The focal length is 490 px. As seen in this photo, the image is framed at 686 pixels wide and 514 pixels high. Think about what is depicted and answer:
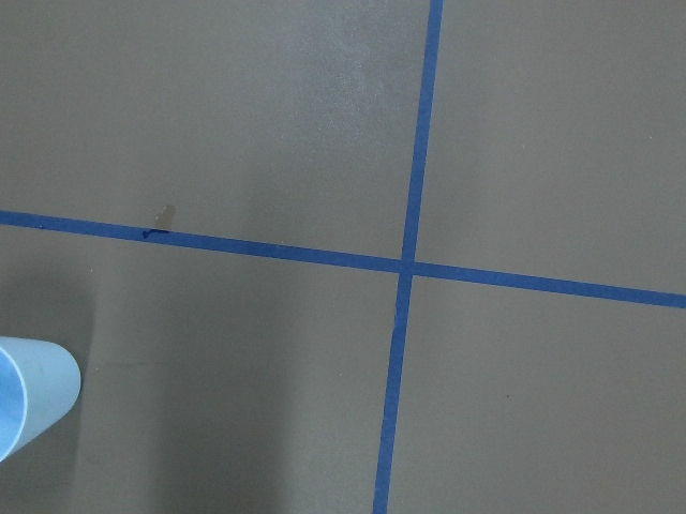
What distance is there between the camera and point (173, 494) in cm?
34.4

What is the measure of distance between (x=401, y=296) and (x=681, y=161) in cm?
24.2

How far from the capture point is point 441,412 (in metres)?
0.357

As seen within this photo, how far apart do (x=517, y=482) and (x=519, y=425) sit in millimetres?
40

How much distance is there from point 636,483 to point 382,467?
0.612 ft

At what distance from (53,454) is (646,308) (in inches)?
17.37

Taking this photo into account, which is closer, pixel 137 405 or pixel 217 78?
pixel 137 405

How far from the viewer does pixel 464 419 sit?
35.7 centimetres

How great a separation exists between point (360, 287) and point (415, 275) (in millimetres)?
41

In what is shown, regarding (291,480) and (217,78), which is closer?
(291,480)

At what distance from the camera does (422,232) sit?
1.205ft

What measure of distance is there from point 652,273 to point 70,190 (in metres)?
0.436

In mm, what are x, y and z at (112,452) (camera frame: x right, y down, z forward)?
(-161, 138, 344)

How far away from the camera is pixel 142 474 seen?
1.128 ft

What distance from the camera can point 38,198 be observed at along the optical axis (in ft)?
1.172

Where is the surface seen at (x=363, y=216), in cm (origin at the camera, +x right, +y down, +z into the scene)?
(1.5, -2.9, 36.6)

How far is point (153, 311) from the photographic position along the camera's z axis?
35.4 centimetres

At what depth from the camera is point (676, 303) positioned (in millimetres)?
371

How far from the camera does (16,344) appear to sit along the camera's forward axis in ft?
0.963

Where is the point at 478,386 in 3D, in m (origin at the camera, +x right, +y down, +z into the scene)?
(0.098, 0.095, 0.360)
